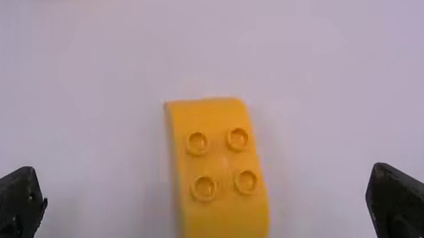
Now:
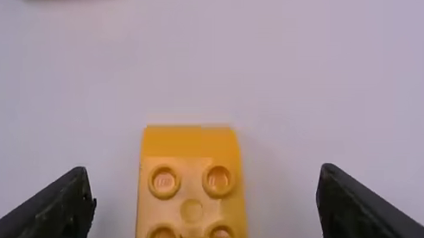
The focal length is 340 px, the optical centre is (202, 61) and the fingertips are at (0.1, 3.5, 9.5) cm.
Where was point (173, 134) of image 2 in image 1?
[195, 107]
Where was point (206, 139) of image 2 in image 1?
[223, 109]
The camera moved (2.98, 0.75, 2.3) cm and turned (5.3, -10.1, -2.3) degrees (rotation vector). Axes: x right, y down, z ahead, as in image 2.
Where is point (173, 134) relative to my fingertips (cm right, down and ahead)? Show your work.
In image 1: (195, 107)
Lens distortion: small
Without the rotation = (195, 107) rotated by (-5.3, 10.1, 2.3) degrees = (253, 141)
Parallax in x = 253 - 173 = 80 px
Pixels from centre = 253 - 202 = 51 px
Depth = (focal length · move right - pixels from centre · move ahead) / parallax = (340 · 2.98 - 51 · 2.3) / 80 = (1013.2 - 117.3) / 80 = 895.9 / 80 = 11.2 cm
Right of the camera = (x - centre x) · depth / focal length = (173 - 202) · 11.2 / 340 = -1.0 cm
Down from the camera = (y - centre y) · depth / focal length = (134 - 61) · 11.2 / 340 = 2.4 cm
From the fingertips = (right, down, depth) - fingertips = (-1.0, 2.4, 11.2) - (0.1, 3.5, 9.5) = (-1.1, -1.1, 1.7) cm
Would closing now pinch that exact spot? no
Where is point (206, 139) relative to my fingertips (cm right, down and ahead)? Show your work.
In image 1: (223, 109)
Lens distortion: small
Without the rotation = (223, 109) rotated by (-5.3, 10.1, 2.3) degrees = (283, 146)
Parallax in x = 283 - 206 = 77 px
Pixels from centre = 283 - 202 = 81 px
Depth = (focal length · move right - pixels from centre · move ahead) / parallax = (340 · 2.98 - 81 · 2.3) / 77 = (1013.2 - 186.3) / 77 = 826.9 / 77 = 10.7 cm
Right of the camera = (x - centre x) · depth / focal length = (206 - 202) · 10.7 / 340 = 0.1 cm
Down from the camera = (y - centre y) · depth / focal length = (139 - 61) · 10.7 / 340 = 2.5 cm
From the fingertips = (right, down, depth) - fingertips = (0.1, 2.5, 10.7) - (0.1, 3.5, 9.5) = (0.0, -1.0, 1.2) cm
Would closing now pinch that exact spot? no
